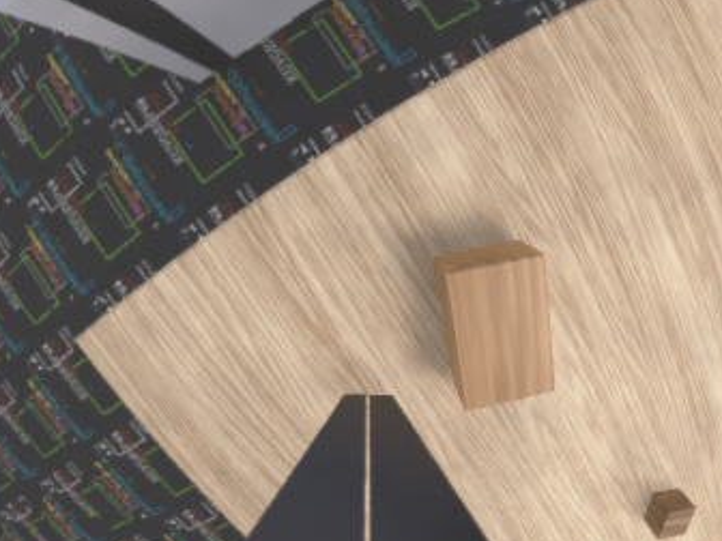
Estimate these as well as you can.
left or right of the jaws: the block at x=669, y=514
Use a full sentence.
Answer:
Measured against the claw, the block at x=669, y=514 lies right.
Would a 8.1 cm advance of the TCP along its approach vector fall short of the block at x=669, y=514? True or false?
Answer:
true
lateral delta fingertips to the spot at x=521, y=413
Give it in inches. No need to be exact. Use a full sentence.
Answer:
Measured sideways from the fingers, the position of the spot at x=521, y=413 is 3 in to the right.
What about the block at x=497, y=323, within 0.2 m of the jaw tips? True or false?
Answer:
true
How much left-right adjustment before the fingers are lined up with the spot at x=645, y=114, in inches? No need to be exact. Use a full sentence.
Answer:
The side-to-side move that centers the gripper on the spot at x=645, y=114 is 6 in to the right.
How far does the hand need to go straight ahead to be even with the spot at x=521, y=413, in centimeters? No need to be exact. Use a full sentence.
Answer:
The fingertips would draw level with the spot at x=521, y=413 after a forward move of 13 cm.
